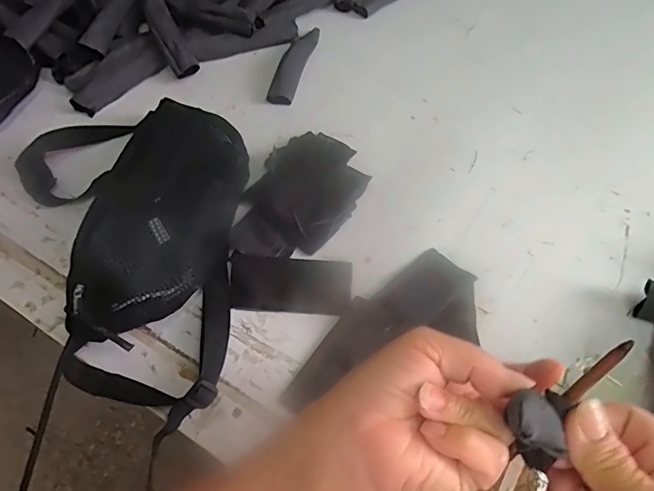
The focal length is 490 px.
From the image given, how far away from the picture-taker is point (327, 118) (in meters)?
0.589

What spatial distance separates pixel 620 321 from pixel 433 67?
0.371 meters

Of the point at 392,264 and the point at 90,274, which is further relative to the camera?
the point at 392,264

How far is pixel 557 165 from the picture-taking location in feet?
1.723

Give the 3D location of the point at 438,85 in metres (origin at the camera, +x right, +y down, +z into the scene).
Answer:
(0.138, -0.197, 0.603)

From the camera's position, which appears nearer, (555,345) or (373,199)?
(555,345)

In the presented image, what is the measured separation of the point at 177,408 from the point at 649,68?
0.655 metres

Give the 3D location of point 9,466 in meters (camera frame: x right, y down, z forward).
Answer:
(-0.775, 0.538, 1.189)

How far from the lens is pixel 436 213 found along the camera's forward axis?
0.503m

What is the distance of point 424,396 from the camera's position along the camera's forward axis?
22.0 centimetres

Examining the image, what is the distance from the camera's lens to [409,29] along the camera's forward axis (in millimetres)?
666

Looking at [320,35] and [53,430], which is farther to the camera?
[53,430]

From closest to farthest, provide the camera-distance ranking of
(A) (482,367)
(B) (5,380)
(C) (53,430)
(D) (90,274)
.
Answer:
(A) (482,367), (D) (90,274), (C) (53,430), (B) (5,380)

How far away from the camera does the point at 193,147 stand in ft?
1.625

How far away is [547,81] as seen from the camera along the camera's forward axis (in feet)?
1.964

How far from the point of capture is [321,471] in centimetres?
21.8

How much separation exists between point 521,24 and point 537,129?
20.0 centimetres

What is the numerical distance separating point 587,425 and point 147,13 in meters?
0.698

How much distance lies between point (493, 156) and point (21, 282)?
51.6 centimetres

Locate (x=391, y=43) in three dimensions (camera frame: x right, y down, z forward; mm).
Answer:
(87, -270, 652)

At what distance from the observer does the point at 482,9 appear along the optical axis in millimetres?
681

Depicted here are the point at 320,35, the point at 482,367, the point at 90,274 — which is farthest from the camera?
the point at 320,35
